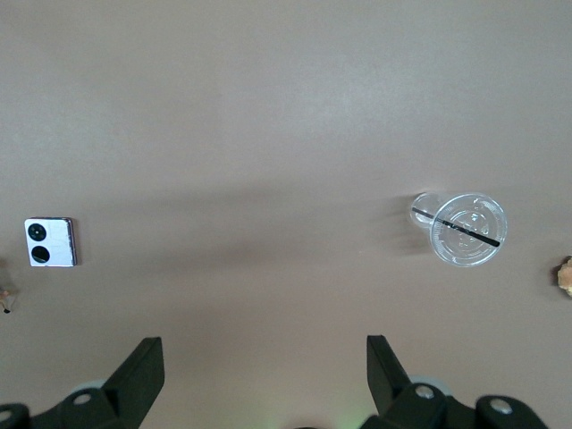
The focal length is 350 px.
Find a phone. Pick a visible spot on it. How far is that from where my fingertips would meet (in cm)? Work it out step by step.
Where the fingertips would meet: pixel (265, 341), depth ≈ 16.4 cm
Phone: pixel (50, 242), depth ≈ 58.6 cm
Forward = object depth - fingertip depth = 58.6 - 16.4 = 42.2 cm
Right of the fingertips ≈ -39.5 cm
Down from the fingertips ≈ -1.4 cm
Straight-line distance = √(forward² + right² + down²) = √(42.2² + (-39.5)² + (-1.4)²) = 57.8 cm
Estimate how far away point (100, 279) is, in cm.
61.4
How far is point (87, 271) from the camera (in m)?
0.612
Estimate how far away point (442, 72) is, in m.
0.527
